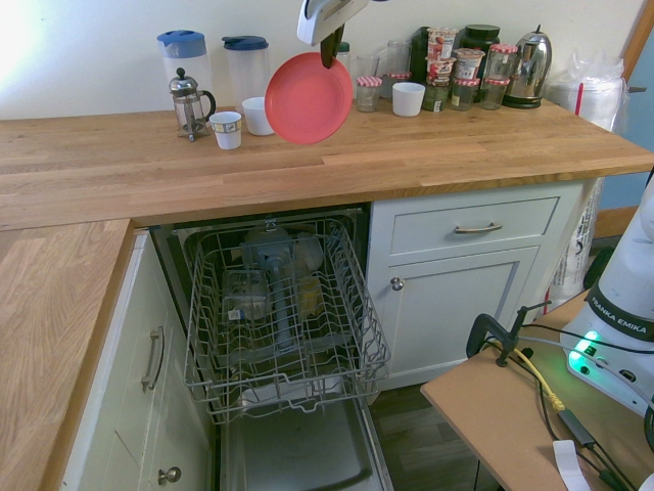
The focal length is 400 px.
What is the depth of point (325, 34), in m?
0.717
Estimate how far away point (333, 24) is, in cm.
72.1
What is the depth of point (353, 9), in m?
0.753
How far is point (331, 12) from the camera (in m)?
0.696
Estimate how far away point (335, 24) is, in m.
0.727
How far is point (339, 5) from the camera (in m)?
0.706
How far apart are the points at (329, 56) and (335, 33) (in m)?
0.052
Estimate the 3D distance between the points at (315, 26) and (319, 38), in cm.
3.4
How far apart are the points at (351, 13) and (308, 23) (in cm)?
12.9
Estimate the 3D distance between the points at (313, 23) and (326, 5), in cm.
3.4
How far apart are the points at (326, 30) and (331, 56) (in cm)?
10.2
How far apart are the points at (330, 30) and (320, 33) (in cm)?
3.7
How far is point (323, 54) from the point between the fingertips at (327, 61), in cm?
2.4
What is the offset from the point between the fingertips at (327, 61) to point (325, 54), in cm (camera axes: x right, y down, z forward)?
-0.4, -0.3, -2.6
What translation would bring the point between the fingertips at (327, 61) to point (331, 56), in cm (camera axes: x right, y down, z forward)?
0.8, 0.2, -2.7
